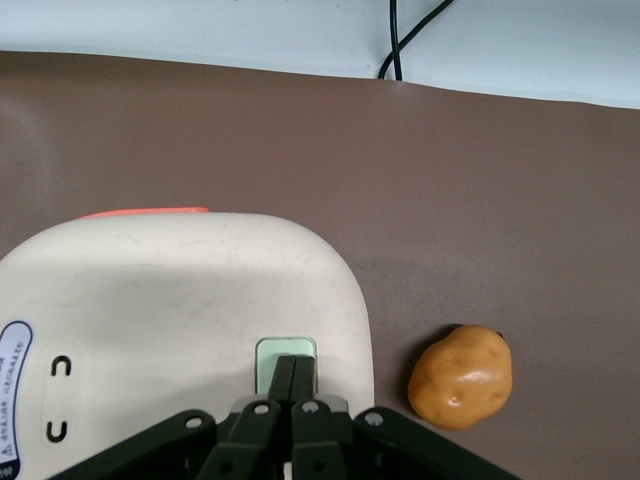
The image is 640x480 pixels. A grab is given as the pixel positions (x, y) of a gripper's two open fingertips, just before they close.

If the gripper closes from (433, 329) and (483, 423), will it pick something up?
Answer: Yes

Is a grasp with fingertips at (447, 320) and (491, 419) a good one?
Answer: Yes

